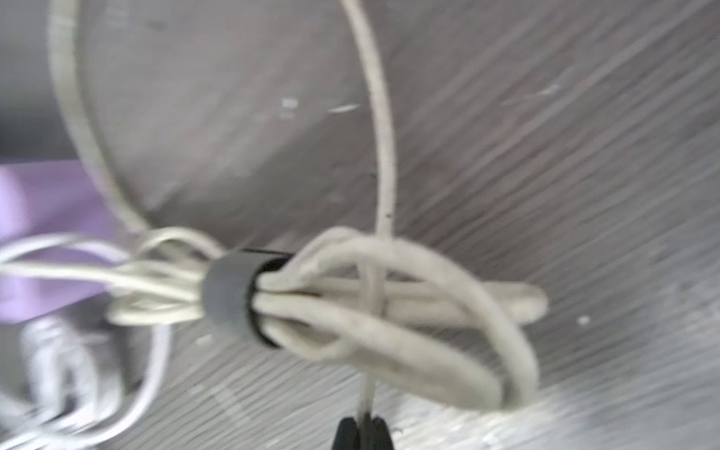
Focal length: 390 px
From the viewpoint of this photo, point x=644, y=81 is 7.9 cm away.
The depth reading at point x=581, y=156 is 8.6 cm.
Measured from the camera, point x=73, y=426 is 15.4 cm away.
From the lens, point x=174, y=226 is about 13.8 cm away.
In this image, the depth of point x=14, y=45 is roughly 15.0 cm.
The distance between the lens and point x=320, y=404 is 12.9 cm.
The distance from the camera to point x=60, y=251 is 12.9 cm.
